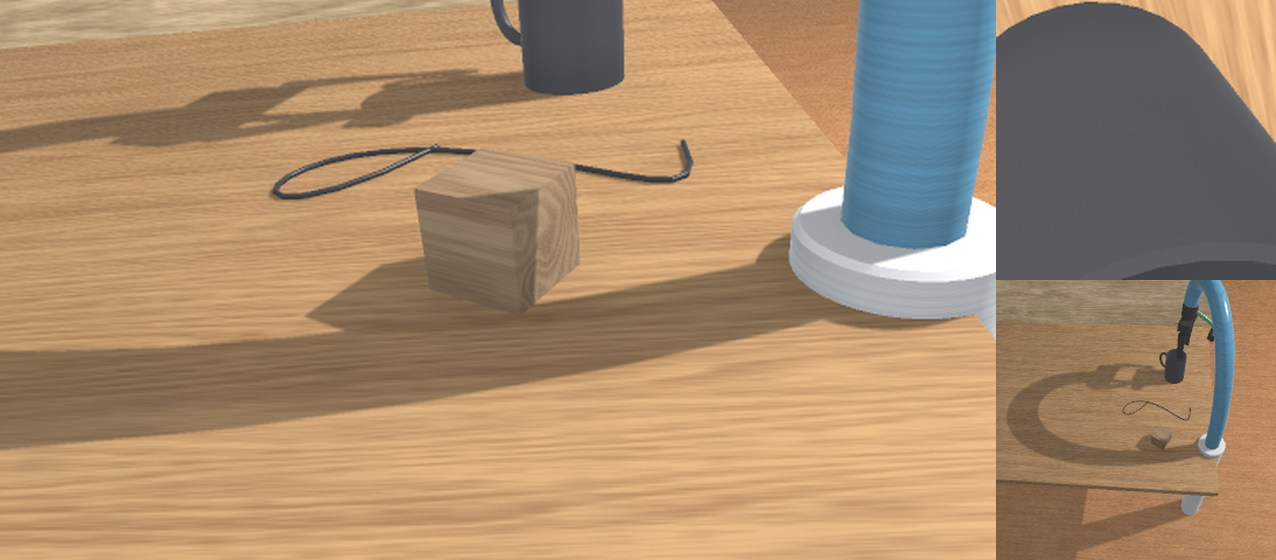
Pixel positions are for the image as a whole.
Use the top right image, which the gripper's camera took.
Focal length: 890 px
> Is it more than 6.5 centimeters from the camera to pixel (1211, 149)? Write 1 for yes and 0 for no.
1
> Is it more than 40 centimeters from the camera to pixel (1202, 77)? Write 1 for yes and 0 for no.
0
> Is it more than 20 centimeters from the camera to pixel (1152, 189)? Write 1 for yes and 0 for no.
0
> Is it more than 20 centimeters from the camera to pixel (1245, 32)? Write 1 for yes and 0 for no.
1
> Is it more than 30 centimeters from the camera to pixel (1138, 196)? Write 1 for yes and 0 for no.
0
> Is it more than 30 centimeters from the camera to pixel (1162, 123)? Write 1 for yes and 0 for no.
0
